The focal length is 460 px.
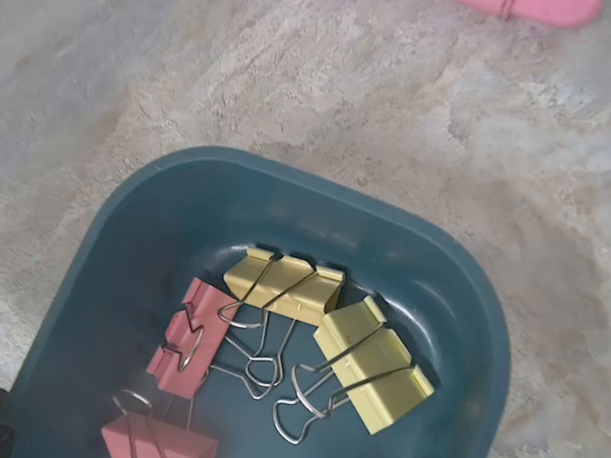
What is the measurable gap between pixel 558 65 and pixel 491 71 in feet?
0.10

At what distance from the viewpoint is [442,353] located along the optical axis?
0.20m

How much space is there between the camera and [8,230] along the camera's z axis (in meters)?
0.28

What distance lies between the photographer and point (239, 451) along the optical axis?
204 mm

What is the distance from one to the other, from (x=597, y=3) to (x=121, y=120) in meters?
0.25

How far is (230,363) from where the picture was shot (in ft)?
0.71

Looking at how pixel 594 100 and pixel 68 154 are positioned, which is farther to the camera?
pixel 68 154

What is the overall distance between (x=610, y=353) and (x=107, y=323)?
0.719 feet

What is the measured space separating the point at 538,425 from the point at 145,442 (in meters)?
0.17

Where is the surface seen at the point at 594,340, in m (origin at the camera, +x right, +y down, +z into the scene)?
(0.127, 0.046, 0.193)

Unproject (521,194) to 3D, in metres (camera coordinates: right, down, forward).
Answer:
(0.103, -0.013, 0.222)

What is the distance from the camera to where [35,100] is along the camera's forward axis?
11.97 inches

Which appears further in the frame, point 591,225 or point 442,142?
point 442,142

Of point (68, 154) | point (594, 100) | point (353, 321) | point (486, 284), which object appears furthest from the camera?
point (68, 154)

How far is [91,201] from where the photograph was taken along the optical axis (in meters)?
0.27

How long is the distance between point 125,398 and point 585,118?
0.25 metres

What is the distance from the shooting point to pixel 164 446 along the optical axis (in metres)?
0.20

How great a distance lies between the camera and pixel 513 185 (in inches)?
8.82

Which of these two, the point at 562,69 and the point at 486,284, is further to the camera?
the point at 562,69

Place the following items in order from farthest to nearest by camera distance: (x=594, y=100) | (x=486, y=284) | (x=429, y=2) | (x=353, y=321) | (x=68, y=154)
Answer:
(x=68, y=154) → (x=429, y=2) → (x=594, y=100) → (x=353, y=321) → (x=486, y=284)

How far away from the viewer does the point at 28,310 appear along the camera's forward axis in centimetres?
25.8

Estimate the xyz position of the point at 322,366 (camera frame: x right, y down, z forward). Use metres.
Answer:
(0.008, 0.061, 0.207)

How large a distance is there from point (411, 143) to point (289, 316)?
0.335ft
